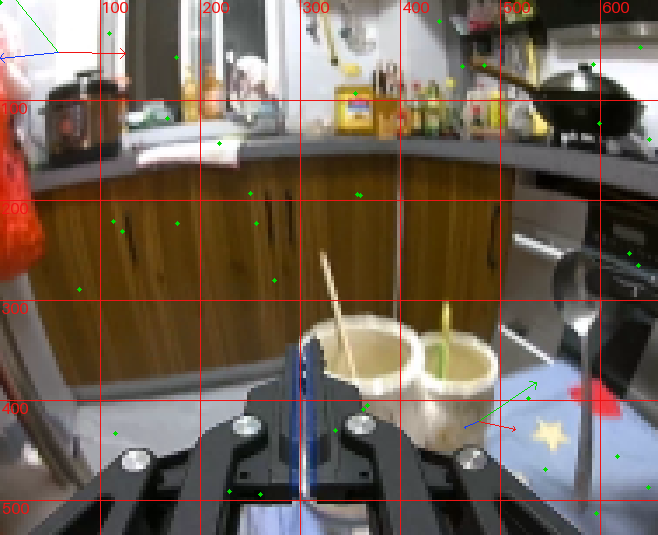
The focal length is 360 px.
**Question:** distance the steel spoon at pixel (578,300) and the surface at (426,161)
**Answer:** approximately 0.855 meters

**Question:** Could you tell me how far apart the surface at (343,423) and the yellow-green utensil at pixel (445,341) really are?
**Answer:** approximately 0.245 meters

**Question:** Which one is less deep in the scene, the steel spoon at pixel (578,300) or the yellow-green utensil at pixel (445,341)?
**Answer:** the steel spoon

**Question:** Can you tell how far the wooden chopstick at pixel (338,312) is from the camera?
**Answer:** approximately 0.264 meters

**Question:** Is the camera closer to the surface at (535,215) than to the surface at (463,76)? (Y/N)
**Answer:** Y

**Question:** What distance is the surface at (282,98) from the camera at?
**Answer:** approximately 1.454 meters

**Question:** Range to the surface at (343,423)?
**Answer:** approximately 0.080 meters

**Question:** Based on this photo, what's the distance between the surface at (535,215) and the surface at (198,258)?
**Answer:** approximately 0.873 meters

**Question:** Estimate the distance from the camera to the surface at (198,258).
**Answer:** approximately 0.978 meters

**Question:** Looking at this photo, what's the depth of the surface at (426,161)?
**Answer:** approximately 0.979 meters

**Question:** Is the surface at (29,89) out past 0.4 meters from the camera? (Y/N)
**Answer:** Y

